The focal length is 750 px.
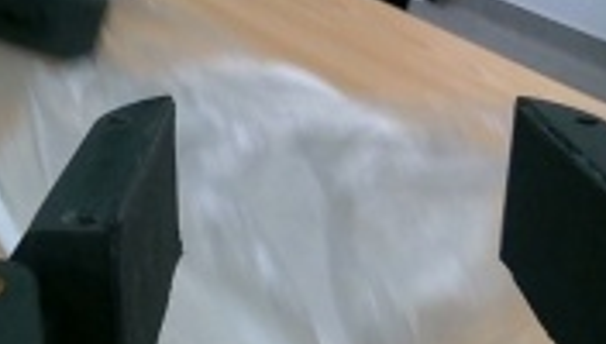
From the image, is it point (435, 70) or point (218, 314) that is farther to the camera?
point (435, 70)

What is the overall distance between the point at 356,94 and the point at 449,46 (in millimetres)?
124

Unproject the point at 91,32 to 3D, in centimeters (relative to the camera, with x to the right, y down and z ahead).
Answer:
(-6.7, -4.4, 23.0)

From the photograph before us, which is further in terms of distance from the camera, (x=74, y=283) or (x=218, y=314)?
(x=218, y=314)

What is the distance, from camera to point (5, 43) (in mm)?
225

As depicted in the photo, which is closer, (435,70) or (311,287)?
(311,287)

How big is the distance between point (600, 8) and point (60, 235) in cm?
199.0

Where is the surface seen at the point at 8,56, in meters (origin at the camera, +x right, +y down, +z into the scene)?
(-0.092, -0.036, 0.226)

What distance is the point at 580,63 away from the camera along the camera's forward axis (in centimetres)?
190.4

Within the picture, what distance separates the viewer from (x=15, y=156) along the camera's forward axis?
0.220 m

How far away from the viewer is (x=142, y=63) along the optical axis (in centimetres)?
23.4

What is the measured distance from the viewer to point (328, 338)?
0.176m

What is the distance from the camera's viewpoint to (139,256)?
0.264ft

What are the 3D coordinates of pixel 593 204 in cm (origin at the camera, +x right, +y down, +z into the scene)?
(3.1, 0.3, 8.3)

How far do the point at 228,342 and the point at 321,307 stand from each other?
23 millimetres

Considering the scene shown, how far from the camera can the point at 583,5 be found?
1.881 metres

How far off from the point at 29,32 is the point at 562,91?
46.8 centimetres

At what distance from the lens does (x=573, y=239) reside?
0.088 m

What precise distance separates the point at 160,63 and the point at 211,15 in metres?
0.421

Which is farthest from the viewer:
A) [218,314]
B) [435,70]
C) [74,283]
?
[435,70]

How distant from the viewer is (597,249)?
0.082m

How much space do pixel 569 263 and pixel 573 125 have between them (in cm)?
1.8

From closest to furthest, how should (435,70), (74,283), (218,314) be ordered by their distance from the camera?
(74,283)
(218,314)
(435,70)
